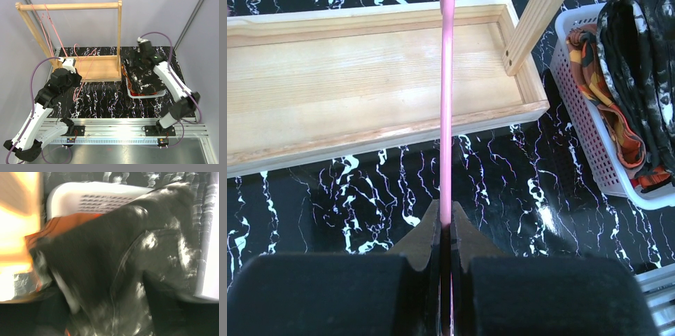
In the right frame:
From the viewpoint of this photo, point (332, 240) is 40 cm away.
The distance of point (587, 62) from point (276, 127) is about 48 cm.
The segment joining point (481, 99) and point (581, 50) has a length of 18 cm.
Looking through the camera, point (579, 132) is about 49 cm away.
